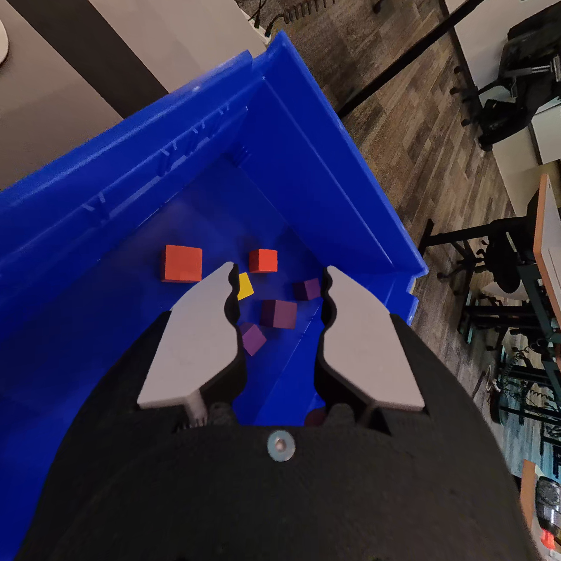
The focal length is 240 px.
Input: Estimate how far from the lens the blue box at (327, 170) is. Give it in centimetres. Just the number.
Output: 19.0
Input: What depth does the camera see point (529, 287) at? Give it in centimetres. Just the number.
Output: 157.5
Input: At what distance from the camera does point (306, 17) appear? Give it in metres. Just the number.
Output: 1.467
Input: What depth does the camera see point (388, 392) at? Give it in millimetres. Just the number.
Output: 65
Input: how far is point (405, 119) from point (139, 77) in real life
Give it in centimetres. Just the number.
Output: 261.9
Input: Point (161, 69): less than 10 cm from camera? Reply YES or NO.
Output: NO
